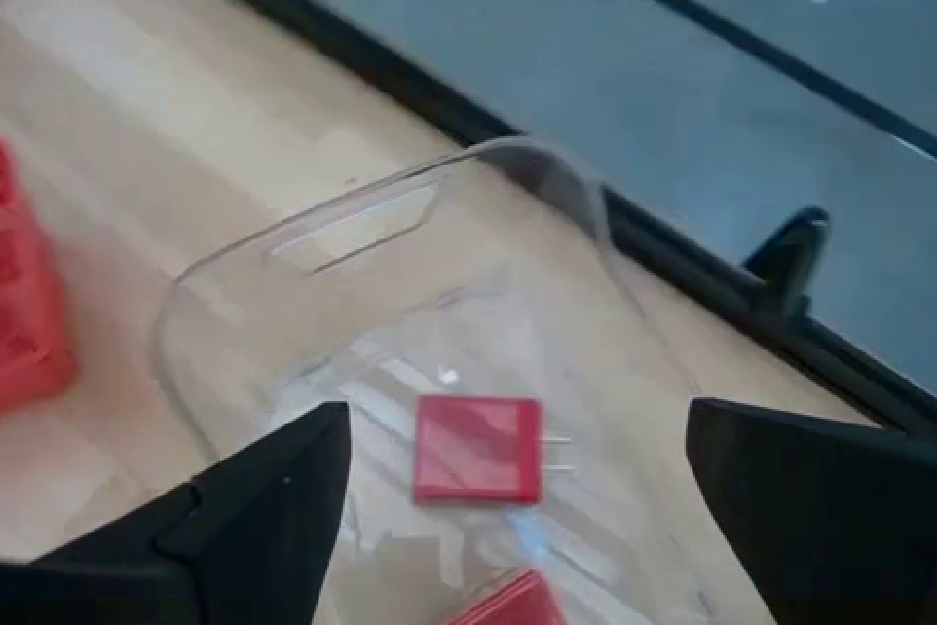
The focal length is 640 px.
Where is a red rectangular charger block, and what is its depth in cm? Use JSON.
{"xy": [480, 431], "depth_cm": 28.1}
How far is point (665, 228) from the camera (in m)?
0.341
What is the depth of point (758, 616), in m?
0.291
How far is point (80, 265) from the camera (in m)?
0.321
